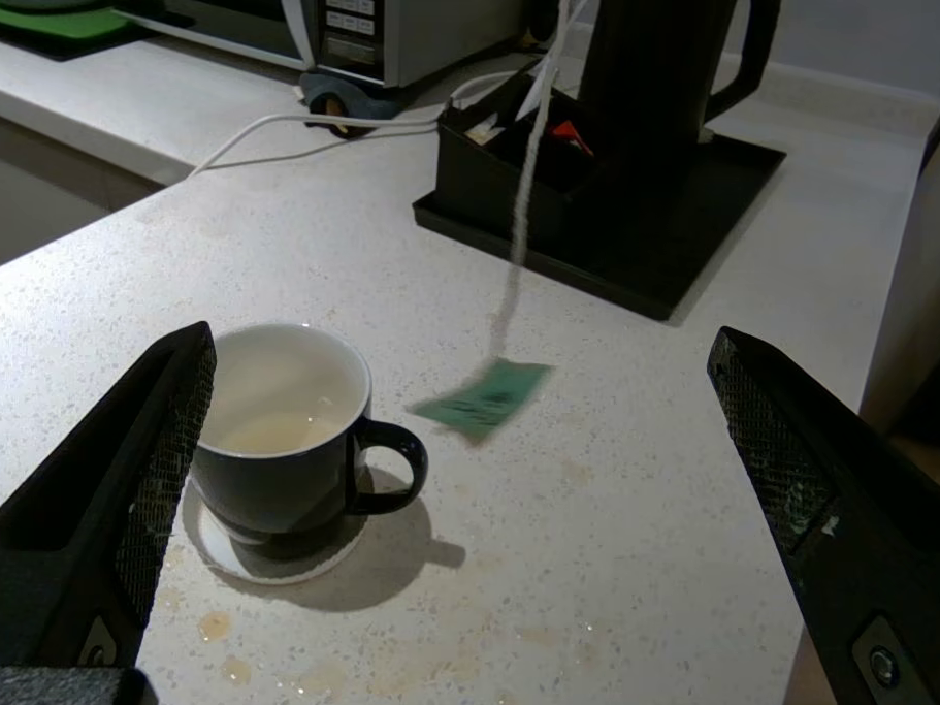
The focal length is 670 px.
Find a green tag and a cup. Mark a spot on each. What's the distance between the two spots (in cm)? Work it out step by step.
Green tag: pixel (483, 404), depth ≈ 44.4 cm
Cup: pixel (290, 431), depth ≈ 29.6 cm
Offset across the image ≈ 10.1 cm
Depth offset = 44.4 - 29.6 = 14.8 cm
Total distance = √(offset across the image² + depth offset²) = √(10.1² + 14.8²) = 17.9 cm
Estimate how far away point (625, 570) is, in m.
0.357
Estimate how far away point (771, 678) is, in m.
0.314
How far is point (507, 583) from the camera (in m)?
0.347
